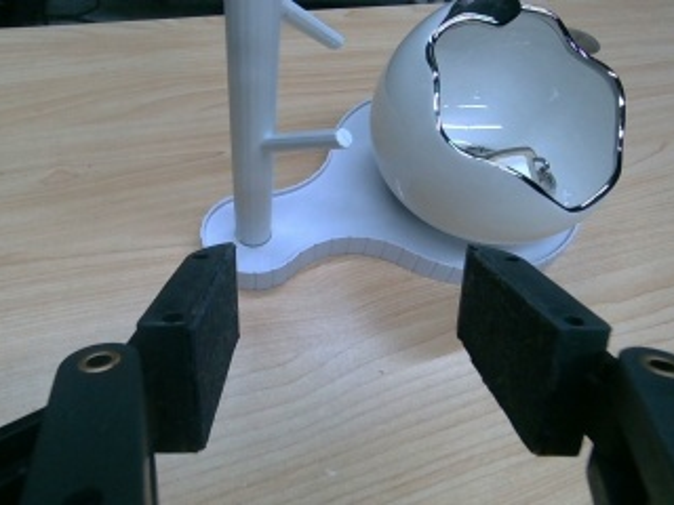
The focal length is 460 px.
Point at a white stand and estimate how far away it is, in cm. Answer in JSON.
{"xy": [340, 215], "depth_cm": 26.8}
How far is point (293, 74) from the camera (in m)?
0.368
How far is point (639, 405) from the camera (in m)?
0.059
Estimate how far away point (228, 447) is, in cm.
20.2
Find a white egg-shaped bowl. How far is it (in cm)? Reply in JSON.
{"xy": [500, 104], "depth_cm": 27.9}
